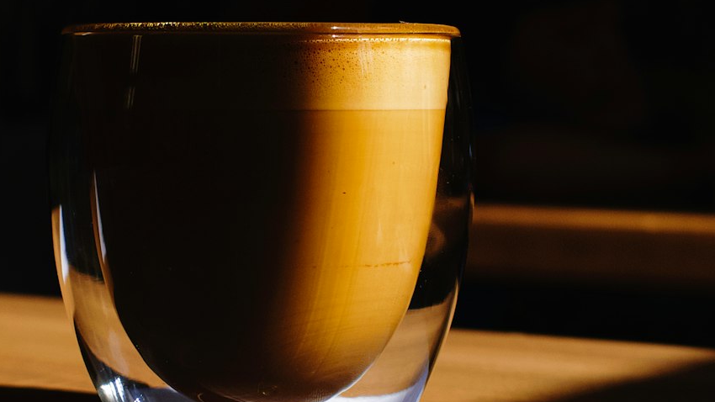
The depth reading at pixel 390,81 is 0.440 m.
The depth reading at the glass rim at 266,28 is 0.427 m.
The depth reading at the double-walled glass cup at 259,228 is 0.437 m.
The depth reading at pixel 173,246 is 0.442 m.
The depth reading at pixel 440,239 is 0.485 m.
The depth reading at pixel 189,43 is 0.434 m.
